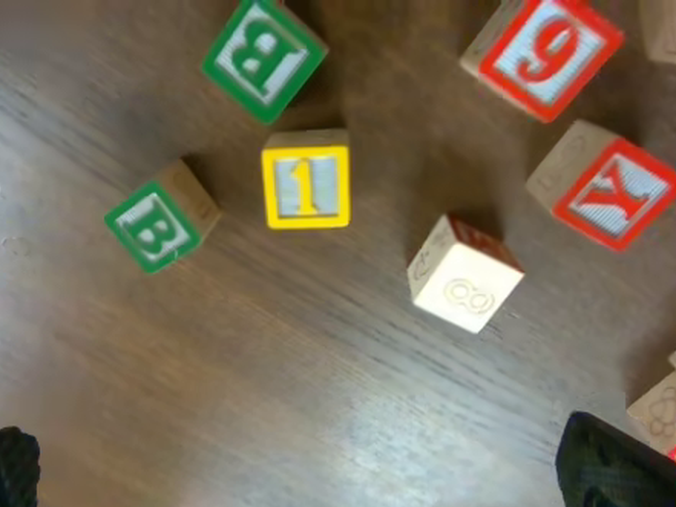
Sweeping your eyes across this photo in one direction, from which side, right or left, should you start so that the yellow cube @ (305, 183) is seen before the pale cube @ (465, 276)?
Left
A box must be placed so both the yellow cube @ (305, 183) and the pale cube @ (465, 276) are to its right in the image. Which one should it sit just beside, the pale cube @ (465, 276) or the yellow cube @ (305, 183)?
The yellow cube
